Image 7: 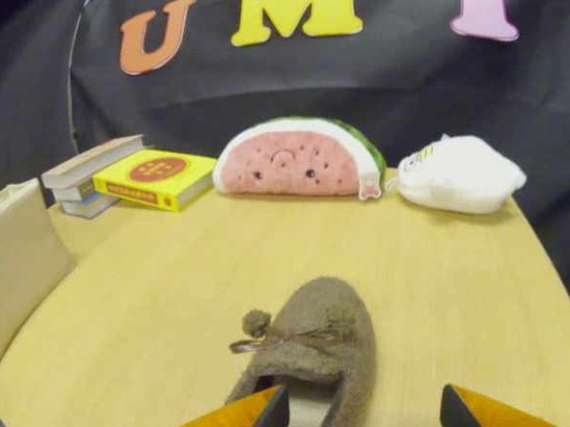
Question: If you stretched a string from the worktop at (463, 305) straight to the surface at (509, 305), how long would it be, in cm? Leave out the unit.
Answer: 5.5

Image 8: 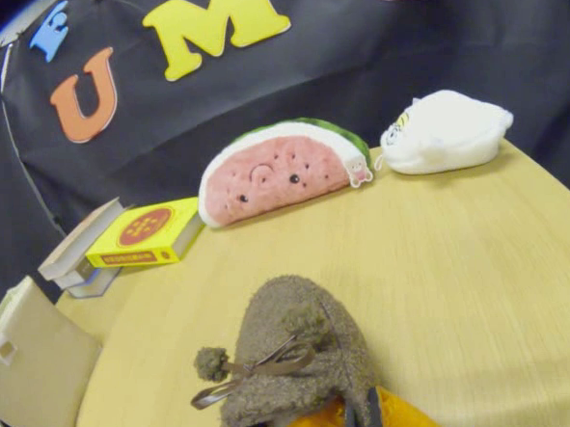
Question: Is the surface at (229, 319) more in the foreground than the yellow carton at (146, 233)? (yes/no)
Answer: yes

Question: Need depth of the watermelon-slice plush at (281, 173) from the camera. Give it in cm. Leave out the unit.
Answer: 48.5

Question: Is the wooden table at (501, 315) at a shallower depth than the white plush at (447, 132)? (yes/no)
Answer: yes

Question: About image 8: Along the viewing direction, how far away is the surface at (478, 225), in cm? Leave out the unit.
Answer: 29.6

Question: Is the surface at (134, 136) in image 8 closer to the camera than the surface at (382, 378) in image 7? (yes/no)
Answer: no

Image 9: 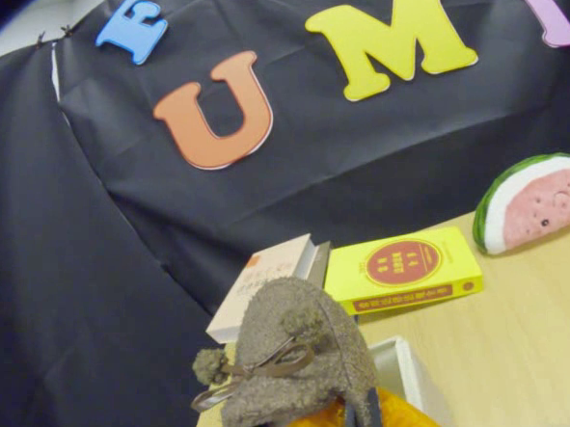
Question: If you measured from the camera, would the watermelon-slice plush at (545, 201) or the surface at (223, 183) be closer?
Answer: watermelon-slice plush at (545, 201)

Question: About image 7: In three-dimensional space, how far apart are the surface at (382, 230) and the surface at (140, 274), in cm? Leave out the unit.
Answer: 36.1

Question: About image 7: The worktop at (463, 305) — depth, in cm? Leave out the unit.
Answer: 26.8

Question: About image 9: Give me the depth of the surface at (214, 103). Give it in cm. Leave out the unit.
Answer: 78.1

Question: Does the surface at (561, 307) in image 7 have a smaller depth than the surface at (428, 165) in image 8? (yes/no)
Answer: yes

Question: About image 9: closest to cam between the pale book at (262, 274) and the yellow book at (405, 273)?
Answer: yellow book

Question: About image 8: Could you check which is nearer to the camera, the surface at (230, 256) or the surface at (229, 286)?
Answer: surface at (229, 286)

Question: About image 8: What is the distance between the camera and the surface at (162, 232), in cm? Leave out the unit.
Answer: 56.9

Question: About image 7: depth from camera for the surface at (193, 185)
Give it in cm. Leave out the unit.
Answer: 60.4

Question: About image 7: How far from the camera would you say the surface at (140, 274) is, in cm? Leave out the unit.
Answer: 41.3

